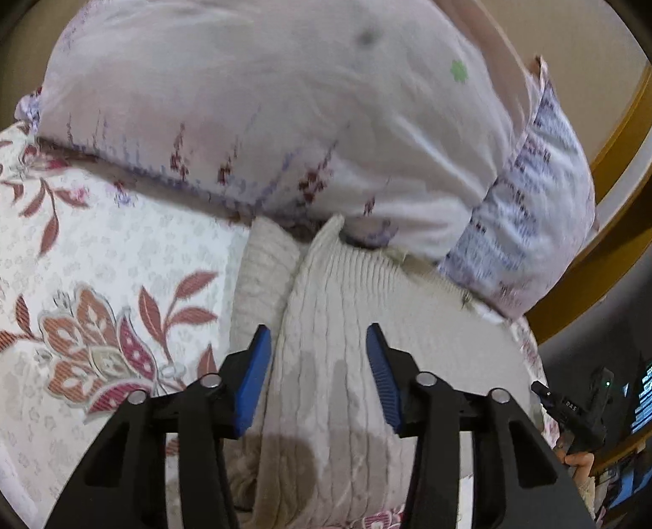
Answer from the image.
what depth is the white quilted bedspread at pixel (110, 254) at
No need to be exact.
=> The camera is 0.12 m from the white quilted bedspread at pixel (110, 254).
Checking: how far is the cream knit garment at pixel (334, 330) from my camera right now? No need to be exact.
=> Close to 0.17 m.
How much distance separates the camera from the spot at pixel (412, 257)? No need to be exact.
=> Depth: 0.25 m.
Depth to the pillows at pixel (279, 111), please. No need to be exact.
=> Looks like 0.14 m.
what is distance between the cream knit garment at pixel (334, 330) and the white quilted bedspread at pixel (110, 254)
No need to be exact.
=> approx 0.16 m
